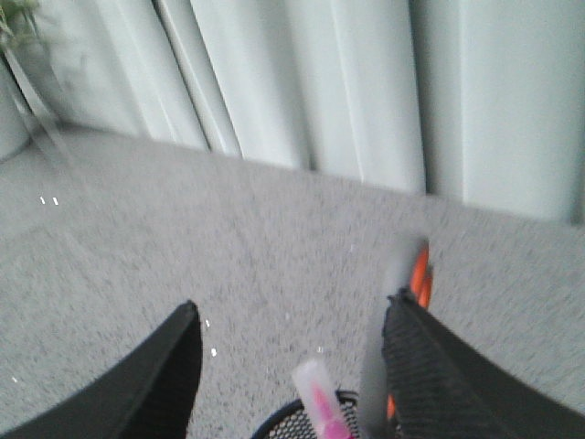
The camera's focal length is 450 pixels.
Input: If I put my fingers on the right side of the pen near 316,388, from the camera's view, are they between the pen near 316,388 and the blurred scissors near 420,274?
Output: yes
Input: From the camera's perspective, is 'to the left of the blurred scissors near 420,274' a wrong description of where the pen near 316,388 is?
Output: no
